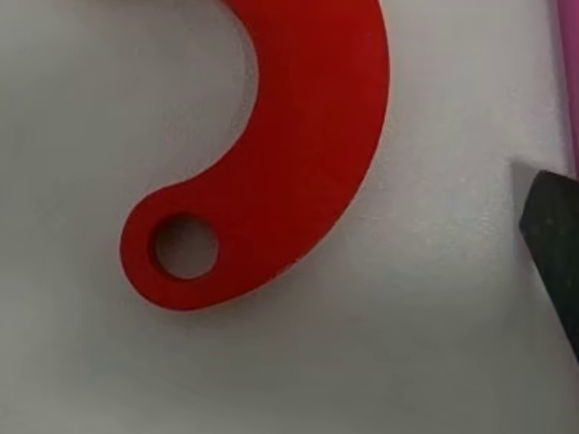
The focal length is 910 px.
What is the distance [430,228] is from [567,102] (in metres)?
0.026

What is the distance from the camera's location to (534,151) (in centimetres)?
13.9

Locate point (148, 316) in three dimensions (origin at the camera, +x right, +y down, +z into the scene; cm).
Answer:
(-2.1, 1.5, 13.5)

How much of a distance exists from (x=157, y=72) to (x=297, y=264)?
0.118ft

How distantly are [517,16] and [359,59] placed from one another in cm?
2.5

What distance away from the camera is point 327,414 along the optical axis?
0.444ft

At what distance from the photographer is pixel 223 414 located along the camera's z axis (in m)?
0.135

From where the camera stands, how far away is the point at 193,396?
0.442ft

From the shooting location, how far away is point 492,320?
13.7cm

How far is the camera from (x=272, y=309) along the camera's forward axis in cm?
13.6

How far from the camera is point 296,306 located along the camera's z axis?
136 millimetres

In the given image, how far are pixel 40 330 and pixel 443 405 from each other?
0.197ft

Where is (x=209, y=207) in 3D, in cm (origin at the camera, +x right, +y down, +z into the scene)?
(-1.2, -0.1, 13.0)

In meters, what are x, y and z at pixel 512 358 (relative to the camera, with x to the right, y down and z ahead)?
(0.031, 0.020, 0.137)

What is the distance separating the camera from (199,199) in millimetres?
130

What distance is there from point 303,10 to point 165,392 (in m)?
0.059

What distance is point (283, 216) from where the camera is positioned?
130 mm

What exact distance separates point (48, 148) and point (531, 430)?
0.081 metres
